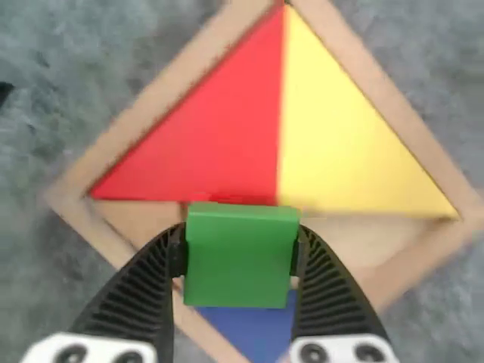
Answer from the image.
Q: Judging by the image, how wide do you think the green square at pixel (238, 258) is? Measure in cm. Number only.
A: 3
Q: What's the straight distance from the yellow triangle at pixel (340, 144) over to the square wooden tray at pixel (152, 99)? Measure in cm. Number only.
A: 7
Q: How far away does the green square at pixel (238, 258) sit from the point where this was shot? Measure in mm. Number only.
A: 110
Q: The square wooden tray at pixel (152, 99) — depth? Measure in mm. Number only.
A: 123
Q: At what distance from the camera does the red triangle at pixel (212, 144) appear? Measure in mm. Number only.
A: 125
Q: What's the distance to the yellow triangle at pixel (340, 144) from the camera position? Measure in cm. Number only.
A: 13
